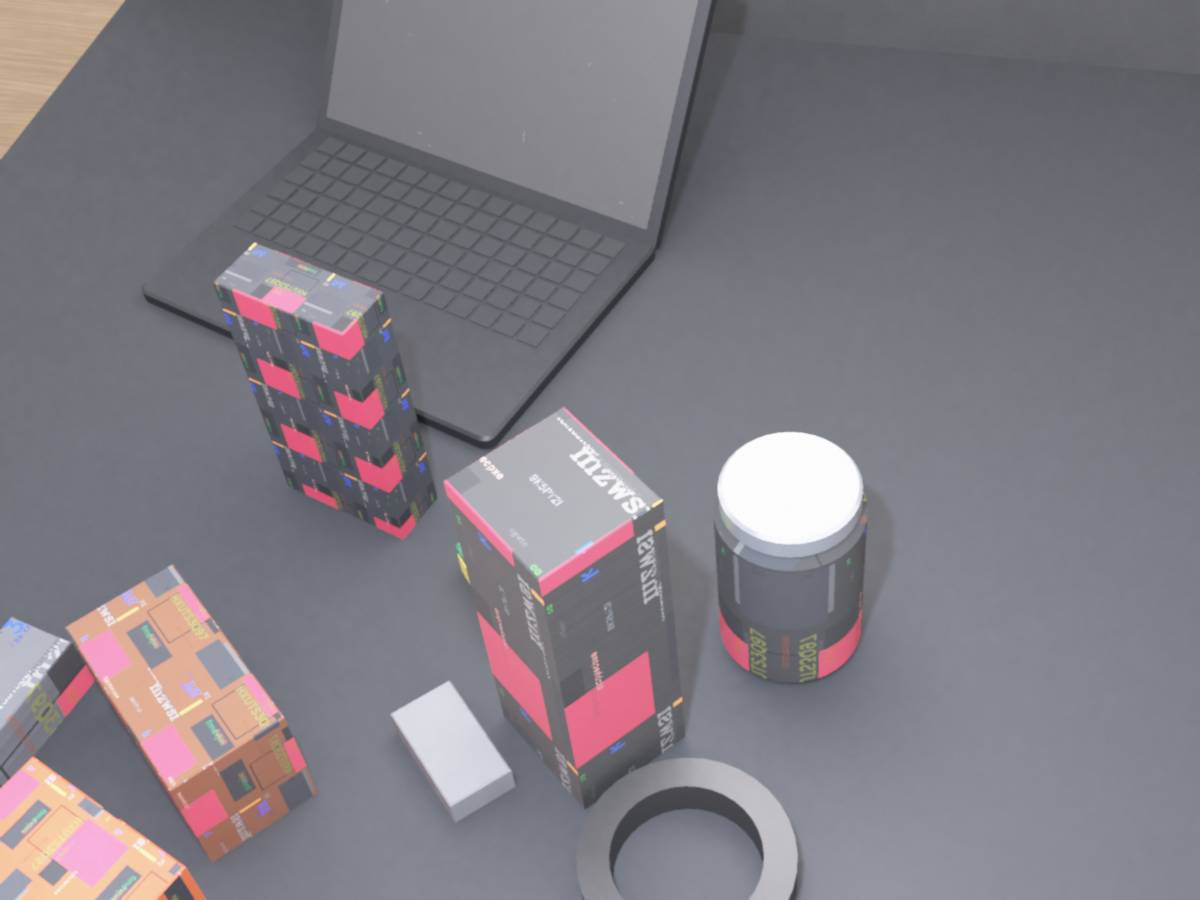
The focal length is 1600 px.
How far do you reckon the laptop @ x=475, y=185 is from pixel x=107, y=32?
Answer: About 41.0 cm.
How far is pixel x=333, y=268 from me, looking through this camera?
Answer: About 110.8 cm.
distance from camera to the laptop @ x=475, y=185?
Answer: About 115.3 cm.
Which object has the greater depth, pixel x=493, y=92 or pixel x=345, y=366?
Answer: Pixel x=493, y=92.
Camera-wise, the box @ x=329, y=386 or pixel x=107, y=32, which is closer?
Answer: The box @ x=329, y=386.
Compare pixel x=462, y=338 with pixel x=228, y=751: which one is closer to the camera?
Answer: Pixel x=228, y=751.
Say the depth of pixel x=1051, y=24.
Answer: About 118.3 cm.
